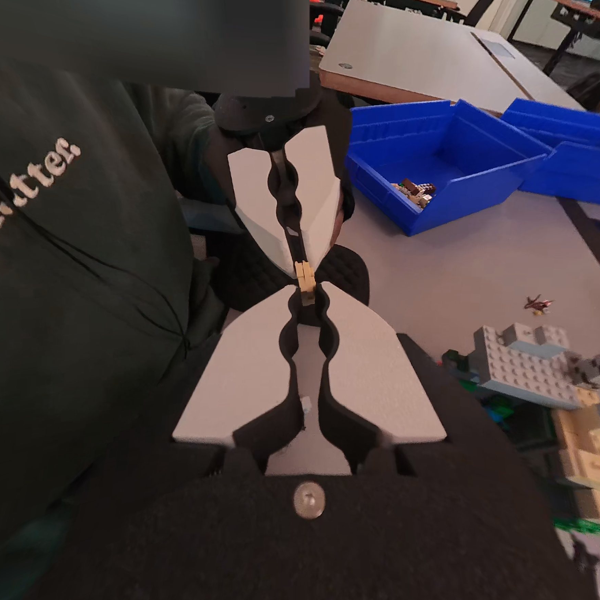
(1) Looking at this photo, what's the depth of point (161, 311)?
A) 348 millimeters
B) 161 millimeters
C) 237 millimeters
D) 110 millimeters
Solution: C)
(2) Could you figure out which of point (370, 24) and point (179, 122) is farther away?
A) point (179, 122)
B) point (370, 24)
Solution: B)
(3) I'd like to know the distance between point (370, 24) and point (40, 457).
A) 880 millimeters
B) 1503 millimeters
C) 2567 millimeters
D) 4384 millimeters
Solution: B)
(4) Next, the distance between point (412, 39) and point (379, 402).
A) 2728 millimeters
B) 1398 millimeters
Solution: B)
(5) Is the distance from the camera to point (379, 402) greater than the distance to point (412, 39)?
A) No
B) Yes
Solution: A)
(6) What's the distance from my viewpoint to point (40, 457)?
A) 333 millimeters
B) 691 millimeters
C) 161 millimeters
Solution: C)
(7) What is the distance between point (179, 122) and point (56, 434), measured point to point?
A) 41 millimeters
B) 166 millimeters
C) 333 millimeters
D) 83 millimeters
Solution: C)
